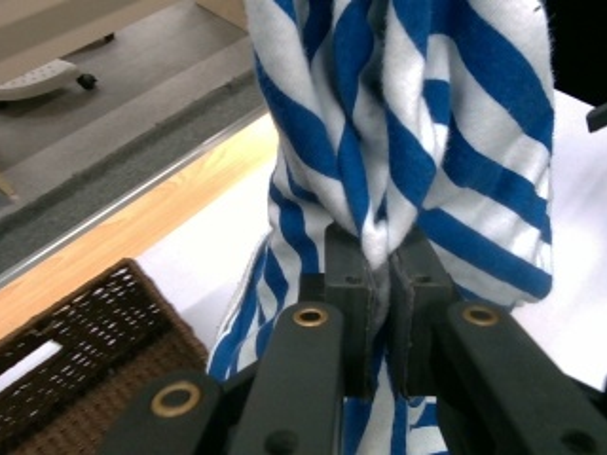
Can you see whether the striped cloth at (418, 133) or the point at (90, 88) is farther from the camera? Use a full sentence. Between the striped cloth at (418, 133) and the point at (90, 88), the one lying at greater depth is the point at (90, 88).
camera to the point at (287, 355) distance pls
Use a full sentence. The photo places the point at (287, 355) at a depth of 6.3 cm.
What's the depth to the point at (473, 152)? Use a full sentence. The camera sees the point at (473, 152) at a depth of 9.3 cm.
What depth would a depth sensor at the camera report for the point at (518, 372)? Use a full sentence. The depth of the point at (518, 372) is 5.7 cm.
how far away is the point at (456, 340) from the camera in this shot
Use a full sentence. The point at (456, 340) has a depth from the camera of 6.7 cm.
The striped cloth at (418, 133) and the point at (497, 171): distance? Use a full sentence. The striped cloth at (418, 133) and the point at (497, 171) are 2.8 cm apart.
